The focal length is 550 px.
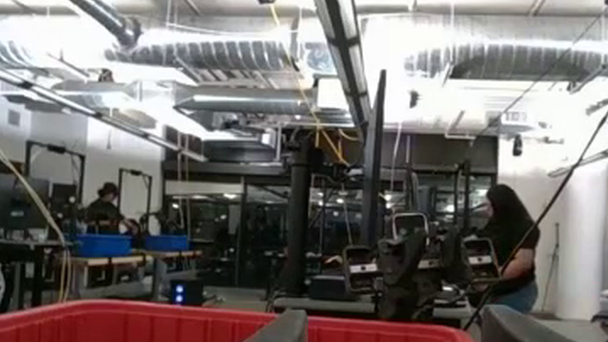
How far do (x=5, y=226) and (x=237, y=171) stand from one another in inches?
103.66

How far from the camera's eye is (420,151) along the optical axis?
231.63 inches

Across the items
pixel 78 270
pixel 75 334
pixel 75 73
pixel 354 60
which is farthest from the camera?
pixel 75 73

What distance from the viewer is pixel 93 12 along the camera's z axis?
4362mm

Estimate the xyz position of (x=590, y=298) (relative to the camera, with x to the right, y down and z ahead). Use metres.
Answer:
(2.948, 1.307, 5.338)

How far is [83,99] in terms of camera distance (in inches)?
226.96

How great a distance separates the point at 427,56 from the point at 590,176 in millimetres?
2536

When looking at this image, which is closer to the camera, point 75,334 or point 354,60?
point 75,334

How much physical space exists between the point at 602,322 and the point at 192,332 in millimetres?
5575

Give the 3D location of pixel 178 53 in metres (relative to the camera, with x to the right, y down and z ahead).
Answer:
(-1.038, -0.972, 4.793)

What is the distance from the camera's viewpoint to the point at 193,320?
601mm

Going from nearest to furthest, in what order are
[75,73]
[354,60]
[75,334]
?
1. [75,334]
2. [354,60]
3. [75,73]

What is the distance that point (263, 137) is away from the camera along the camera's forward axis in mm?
6278

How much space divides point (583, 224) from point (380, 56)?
2.959 m

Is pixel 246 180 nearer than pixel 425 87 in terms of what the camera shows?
No

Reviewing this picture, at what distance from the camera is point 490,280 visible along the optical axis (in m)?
0.622

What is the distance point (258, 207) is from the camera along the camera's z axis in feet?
20.462

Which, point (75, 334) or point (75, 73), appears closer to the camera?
point (75, 334)

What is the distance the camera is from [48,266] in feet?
14.271

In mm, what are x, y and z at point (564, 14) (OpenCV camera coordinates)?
(2002, -1196, 4200)

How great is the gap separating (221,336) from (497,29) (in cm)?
416.6

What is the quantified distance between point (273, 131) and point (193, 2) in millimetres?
2005

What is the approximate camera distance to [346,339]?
58.2 cm
